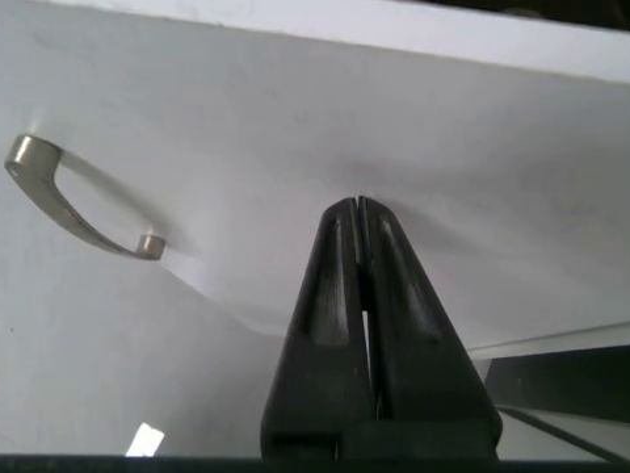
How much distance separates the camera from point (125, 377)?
88.0 centimeters.
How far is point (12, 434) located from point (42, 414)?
6.6 centimeters.
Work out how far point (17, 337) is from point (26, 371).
7.3 centimeters.
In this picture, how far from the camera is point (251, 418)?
84.4 centimeters.
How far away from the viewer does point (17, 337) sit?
89.4 centimeters.
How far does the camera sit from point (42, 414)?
87.0 centimeters.
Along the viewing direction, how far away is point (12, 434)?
86.3 centimeters.
